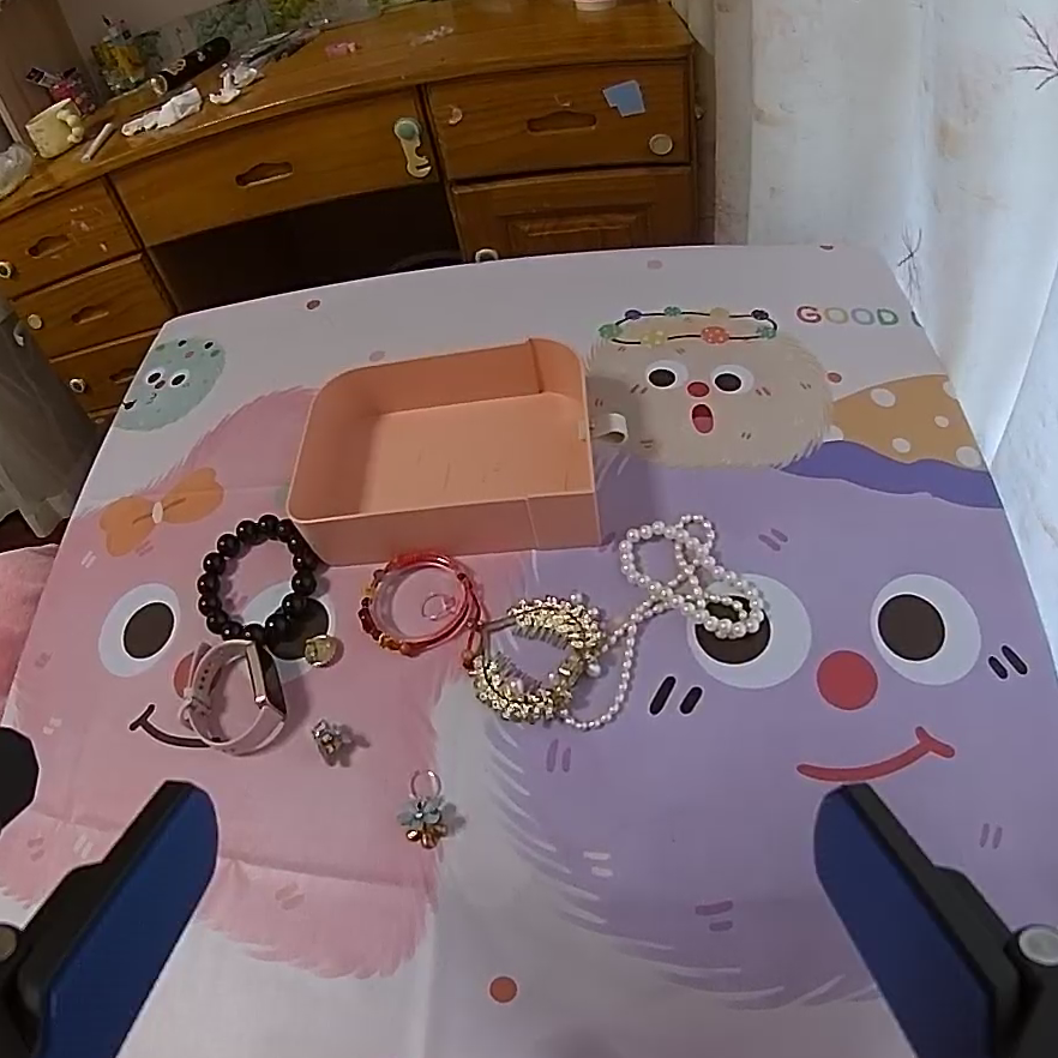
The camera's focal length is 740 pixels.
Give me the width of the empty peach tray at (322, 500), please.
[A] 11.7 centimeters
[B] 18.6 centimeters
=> [B] 18.6 centimeters
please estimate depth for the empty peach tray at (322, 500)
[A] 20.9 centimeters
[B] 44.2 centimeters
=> [B] 44.2 centimeters
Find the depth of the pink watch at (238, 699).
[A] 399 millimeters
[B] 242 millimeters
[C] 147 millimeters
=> [A] 399 millimeters
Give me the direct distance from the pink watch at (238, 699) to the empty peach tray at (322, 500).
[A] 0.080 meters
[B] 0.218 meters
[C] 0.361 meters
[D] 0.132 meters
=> [D] 0.132 meters
